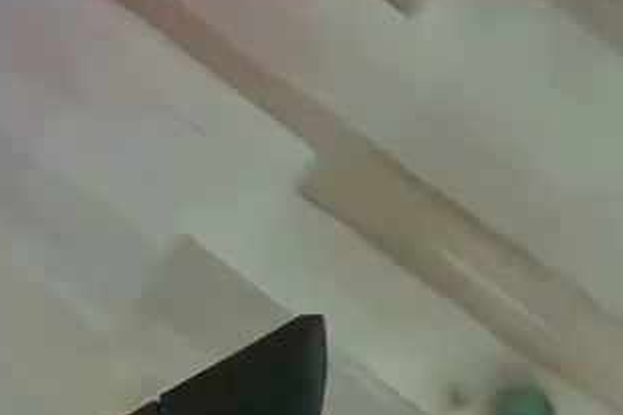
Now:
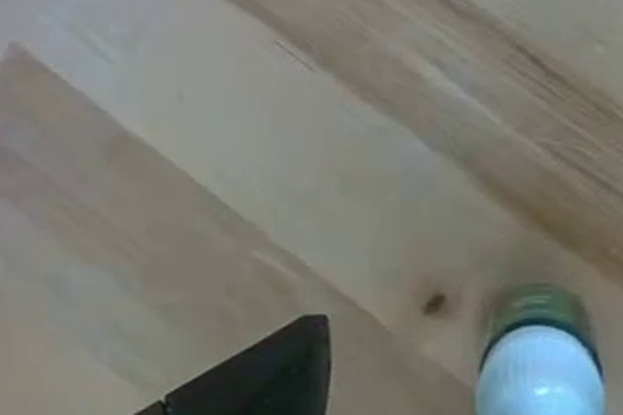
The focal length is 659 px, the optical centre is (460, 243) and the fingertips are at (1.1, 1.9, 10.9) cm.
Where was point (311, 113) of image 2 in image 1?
[380, 283]
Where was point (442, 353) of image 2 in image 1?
out of view
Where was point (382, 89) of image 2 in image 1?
[426, 270]
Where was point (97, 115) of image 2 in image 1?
[236, 278]
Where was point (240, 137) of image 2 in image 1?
[333, 295]
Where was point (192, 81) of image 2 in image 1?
[301, 260]
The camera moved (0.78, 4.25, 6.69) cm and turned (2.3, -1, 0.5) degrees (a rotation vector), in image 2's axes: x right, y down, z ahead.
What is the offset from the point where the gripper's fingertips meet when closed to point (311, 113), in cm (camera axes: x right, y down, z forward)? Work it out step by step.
Same point in image 1: (380, 283)
Lens distortion: small
Corrected for the turn = (380, 283) rotated by (-2.3, 1, -0.5) degrees = (392, 310)
Parallax in y = 310 - 113 = 197 px
Pixels from centre = 310 - 243 = 67 px
Depth = (focal length * move down - pixels from centre * move ahead) / parallax = (659 * 4.25 - 67 * 6.69) / 197 = (2800.75 - 448.23) / 197 = 2352.52 / 197 = 11.9 cm
Right of the camera = (x - centre x) * depth / focal length = (311 - 460) * 11.9 / 659 = -2.7 cm
Down from the camera = (y - centre y) * depth / focal length = (113 - 243) * 11.9 / 659 = -2.3 cm
Offset = (right, down, depth) - fingertips = (-2.7, -2.3, 11.9) - (1.1, 1.9, 10.9) = (-3.8, -4.2, 1.0) cm
Between the fingers? no
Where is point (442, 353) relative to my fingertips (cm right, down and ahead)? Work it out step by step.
Same point in image 1: out of view, so can't triangulate
Estimated depth ≈ 12.4 cm
Right of the camera = (x - centre x) * depth / focal length = (442 - 460) * 12.4 / 659 = -0.3 cm
Down from the camera = (y - centre y) * depth / focal length = (353 - 243) * 12.4 / 659 = 2.1 cm
Offset = (right, down, depth) - fingertips = (-0.3, 2.1, 12.4) - (1.1, 1.9, 10.9) = (-1.4, 0.2, 1.5) cm
Between the fingers? maybe
